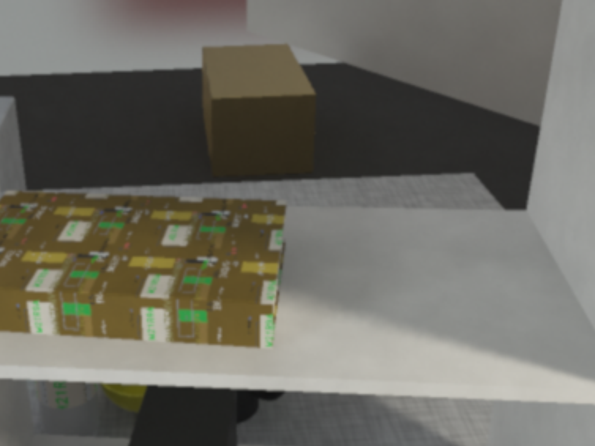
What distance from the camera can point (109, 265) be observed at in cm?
53.3

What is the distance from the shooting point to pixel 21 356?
1.616 ft

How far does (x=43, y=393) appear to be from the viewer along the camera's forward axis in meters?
0.791

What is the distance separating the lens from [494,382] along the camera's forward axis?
49.2cm

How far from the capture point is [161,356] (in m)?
0.499
